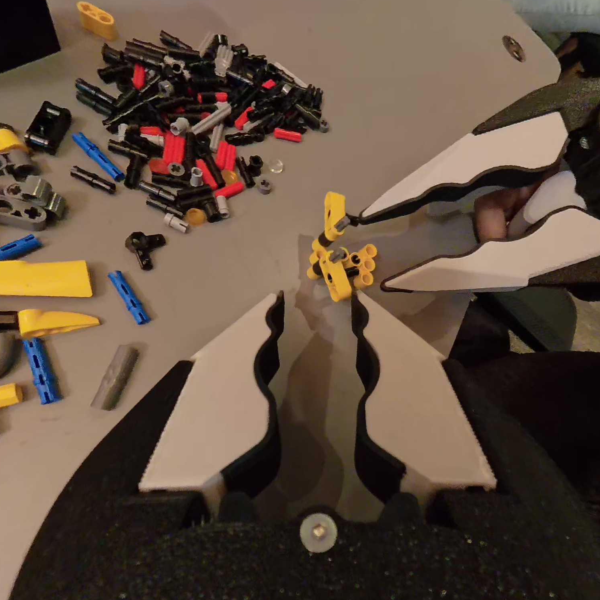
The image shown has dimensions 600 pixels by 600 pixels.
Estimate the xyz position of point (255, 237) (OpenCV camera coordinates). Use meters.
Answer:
(-0.021, -0.031, 0.171)

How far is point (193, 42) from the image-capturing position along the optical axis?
0.665ft

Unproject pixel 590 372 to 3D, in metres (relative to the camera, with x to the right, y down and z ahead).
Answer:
(0.181, 0.046, 0.185)

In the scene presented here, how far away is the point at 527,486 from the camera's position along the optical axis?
2.22 inches

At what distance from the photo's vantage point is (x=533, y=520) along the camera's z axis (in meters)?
0.051

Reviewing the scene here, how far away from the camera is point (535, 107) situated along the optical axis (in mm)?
154

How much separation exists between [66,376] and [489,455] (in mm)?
139

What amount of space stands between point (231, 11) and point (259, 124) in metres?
0.090

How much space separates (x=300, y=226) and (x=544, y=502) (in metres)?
0.156

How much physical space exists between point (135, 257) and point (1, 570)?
0.373 feet

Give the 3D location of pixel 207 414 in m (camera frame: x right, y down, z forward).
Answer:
(-0.022, 0.028, 0.076)

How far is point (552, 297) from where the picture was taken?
1.125 ft

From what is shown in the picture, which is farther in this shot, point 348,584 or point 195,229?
point 195,229

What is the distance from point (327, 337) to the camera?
0.163 meters

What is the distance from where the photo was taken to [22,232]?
136 mm

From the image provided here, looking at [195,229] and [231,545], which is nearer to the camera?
[231,545]

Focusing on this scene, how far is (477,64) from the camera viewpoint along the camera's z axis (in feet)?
1.043

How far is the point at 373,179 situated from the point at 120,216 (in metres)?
0.148

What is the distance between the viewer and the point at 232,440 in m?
0.069

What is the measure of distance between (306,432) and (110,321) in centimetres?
9.4
